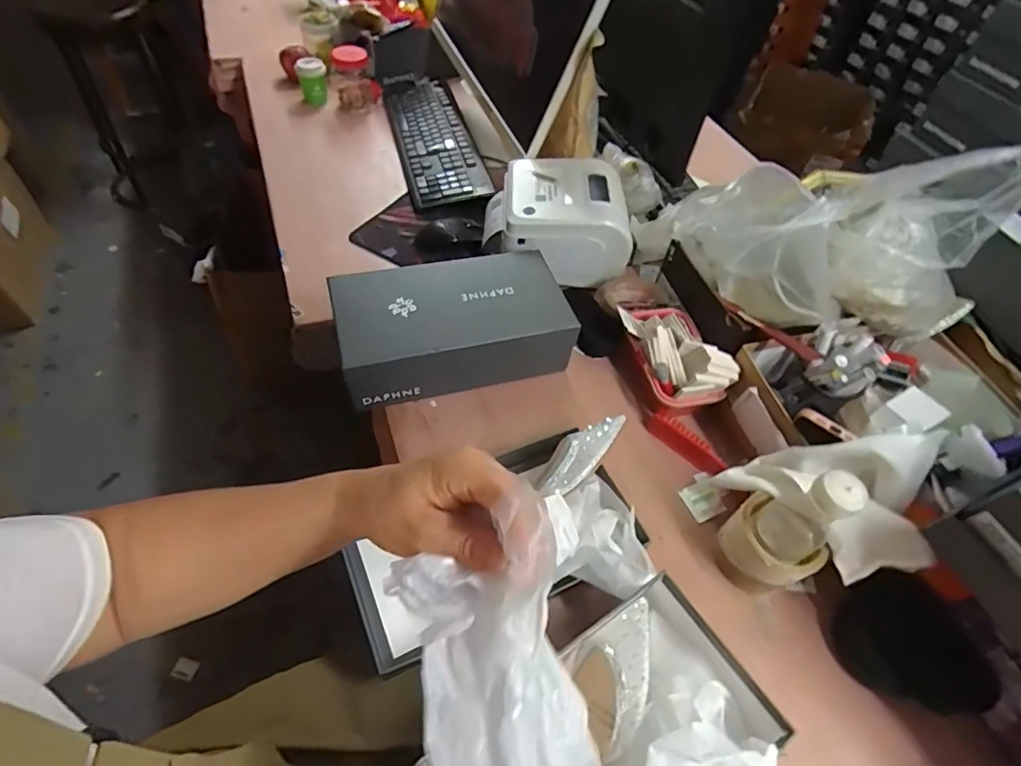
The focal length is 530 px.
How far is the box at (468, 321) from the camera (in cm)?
71.7
